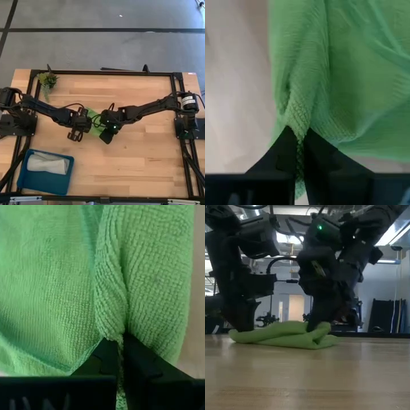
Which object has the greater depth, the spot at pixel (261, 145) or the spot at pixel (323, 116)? spot at pixel (261, 145)
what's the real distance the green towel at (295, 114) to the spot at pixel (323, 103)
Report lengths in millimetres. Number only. 19
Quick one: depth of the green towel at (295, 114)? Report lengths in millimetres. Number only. 98
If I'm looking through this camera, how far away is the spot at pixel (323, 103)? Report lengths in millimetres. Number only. 108
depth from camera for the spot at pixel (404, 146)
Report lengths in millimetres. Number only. 107
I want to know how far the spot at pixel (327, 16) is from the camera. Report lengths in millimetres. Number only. 114
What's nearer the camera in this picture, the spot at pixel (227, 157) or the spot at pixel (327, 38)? spot at pixel (327, 38)
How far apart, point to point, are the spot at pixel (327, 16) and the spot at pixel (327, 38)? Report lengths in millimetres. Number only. 13
